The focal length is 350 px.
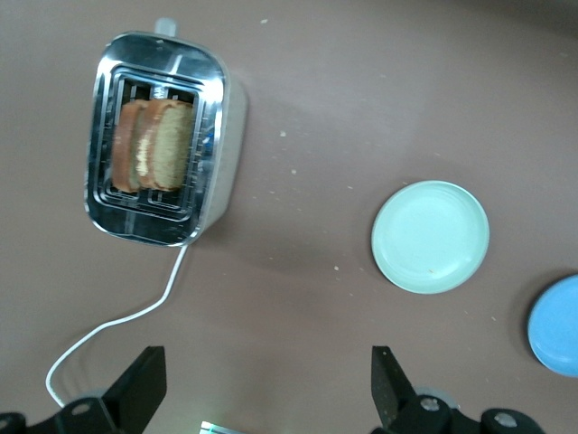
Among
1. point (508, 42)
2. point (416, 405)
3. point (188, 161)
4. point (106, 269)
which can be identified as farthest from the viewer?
point (106, 269)

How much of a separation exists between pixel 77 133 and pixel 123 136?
0.29 m

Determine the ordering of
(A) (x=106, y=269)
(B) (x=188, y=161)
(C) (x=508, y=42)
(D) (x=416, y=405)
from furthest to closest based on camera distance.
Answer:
(A) (x=106, y=269)
(C) (x=508, y=42)
(B) (x=188, y=161)
(D) (x=416, y=405)

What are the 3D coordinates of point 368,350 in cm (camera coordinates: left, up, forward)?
(-14.4, -24.6, 66.4)

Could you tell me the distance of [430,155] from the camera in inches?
23.26

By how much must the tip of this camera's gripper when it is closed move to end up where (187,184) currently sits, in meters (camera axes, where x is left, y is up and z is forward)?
(0.117, 0.106, 0.262)

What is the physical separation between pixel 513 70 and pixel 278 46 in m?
0.38

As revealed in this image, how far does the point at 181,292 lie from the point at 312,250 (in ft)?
0.84

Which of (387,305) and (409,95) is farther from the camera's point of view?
(387,305)

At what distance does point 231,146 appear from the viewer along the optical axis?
0.51 meters

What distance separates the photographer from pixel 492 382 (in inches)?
26.54

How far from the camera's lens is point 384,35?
555 millimetres

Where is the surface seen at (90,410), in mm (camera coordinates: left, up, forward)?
(59, -56, 102)

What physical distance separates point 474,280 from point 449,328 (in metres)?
0.10

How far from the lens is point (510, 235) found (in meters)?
0.62

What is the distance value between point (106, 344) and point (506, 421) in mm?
733

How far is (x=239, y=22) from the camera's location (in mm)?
553

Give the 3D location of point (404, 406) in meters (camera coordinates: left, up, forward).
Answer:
(-0.035, -0.059, 0.110)

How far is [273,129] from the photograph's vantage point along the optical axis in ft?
1.92

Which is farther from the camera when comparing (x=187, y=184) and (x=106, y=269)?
(x=106, y=269)

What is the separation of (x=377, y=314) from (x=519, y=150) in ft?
1.23

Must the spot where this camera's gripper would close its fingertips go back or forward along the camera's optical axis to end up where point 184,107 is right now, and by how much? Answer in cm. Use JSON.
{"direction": "forward", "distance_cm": 25.4}

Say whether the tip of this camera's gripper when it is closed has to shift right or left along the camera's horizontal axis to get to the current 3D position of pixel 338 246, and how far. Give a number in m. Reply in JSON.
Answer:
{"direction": "right", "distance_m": 0.092}

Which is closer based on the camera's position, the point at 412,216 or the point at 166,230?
the point at 166,230

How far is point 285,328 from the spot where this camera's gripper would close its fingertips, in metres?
0.51

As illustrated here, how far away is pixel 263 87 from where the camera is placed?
572 mm

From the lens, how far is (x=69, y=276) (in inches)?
25.25
